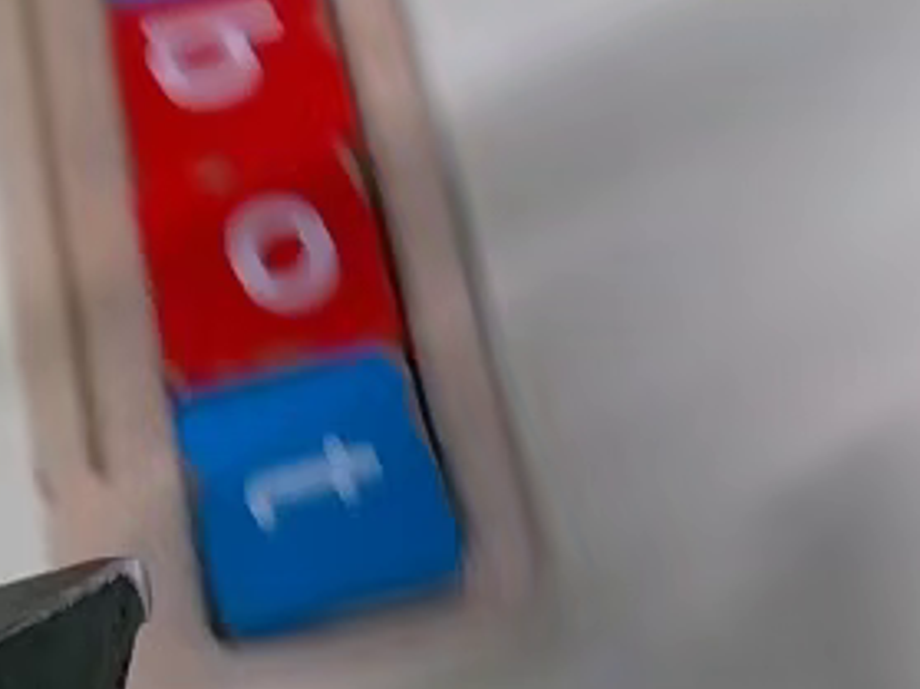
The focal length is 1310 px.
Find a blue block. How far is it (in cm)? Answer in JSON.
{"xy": [321, 492], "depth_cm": 16.6}
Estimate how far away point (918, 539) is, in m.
0.174
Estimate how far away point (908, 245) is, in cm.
18.8
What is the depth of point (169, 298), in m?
0.173
